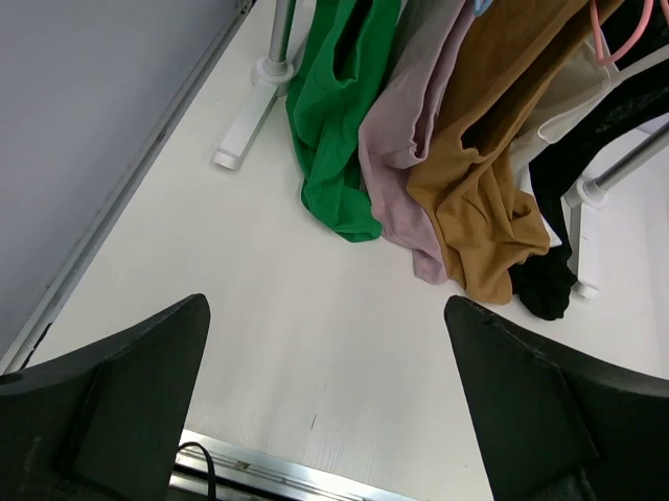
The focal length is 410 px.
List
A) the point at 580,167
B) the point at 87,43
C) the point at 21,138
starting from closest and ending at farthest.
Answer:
the point at 21,138, the point at 87,43, the point at 580,167

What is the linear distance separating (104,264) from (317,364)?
0.841 feet

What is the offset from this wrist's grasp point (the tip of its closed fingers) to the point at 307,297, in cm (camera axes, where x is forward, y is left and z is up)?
(32.5, 3.1, -3.1)

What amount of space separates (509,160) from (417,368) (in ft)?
0.955

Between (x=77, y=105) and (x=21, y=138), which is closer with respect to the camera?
(x=21, y=138)

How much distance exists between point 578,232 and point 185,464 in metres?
0.589

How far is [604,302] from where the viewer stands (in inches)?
22.39

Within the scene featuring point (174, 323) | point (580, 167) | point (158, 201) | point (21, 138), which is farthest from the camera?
point (580, 167)

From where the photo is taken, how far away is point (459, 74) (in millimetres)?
386

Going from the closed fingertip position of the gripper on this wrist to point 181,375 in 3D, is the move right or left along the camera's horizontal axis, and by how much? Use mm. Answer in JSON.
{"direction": "left", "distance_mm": 45}

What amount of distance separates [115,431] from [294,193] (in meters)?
0.459

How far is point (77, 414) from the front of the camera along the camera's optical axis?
73 millimetres

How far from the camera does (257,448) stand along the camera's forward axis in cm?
39.8

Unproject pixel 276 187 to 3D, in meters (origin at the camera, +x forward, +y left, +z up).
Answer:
(0.528, 0.077, 0.087)

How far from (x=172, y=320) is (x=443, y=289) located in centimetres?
44.3

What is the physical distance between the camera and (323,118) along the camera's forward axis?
48.1 centimetres

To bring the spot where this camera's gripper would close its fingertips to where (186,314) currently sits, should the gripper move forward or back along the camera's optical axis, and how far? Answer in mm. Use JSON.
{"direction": "back", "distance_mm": 22}

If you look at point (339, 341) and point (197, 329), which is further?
point (339, 341)

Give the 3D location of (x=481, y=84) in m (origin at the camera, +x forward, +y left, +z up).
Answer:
(0.372, -0.133, 0.157)

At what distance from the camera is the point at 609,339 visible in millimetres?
543

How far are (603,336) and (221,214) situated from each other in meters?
0.527

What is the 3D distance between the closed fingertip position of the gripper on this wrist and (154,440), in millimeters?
70

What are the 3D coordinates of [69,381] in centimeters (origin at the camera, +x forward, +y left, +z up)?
(7.3, 4.8, -2.3)

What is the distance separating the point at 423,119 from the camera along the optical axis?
0.389 m

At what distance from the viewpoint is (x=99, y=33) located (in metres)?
0.390

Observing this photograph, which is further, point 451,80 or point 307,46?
point 307,46

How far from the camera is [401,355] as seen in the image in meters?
0.470
